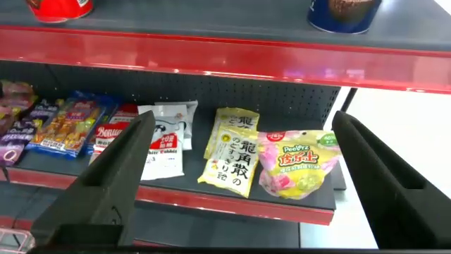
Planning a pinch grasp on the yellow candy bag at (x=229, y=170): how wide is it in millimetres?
Roughly 120 millimeters
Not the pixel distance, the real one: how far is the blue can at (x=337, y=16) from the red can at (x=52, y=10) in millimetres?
Roughly 302 millimeters
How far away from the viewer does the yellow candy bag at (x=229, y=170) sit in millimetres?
Roughly 588 millimeters
